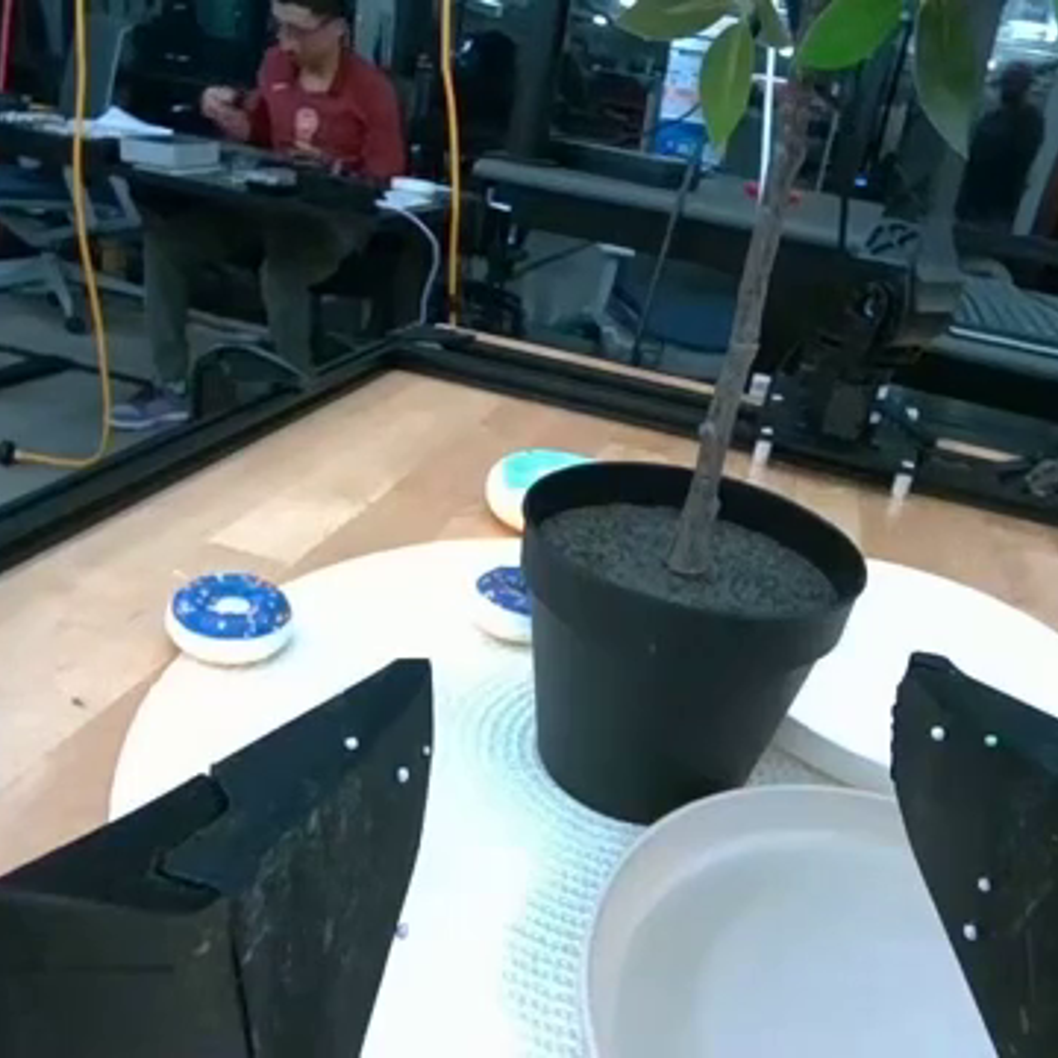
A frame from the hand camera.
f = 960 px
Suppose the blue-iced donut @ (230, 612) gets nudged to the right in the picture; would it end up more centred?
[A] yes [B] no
A
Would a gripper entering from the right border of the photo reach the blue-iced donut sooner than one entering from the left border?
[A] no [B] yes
A
